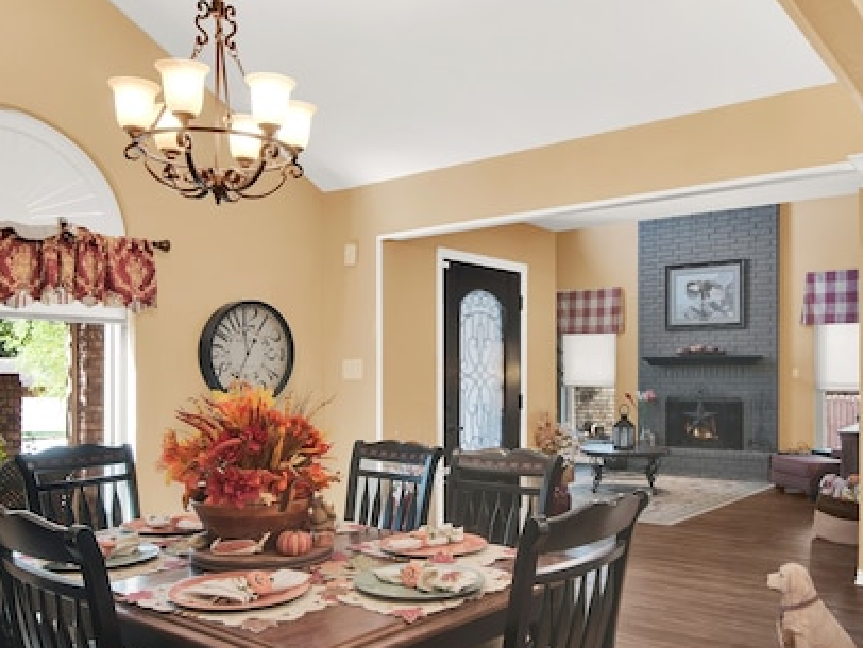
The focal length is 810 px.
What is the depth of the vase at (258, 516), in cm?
227.7
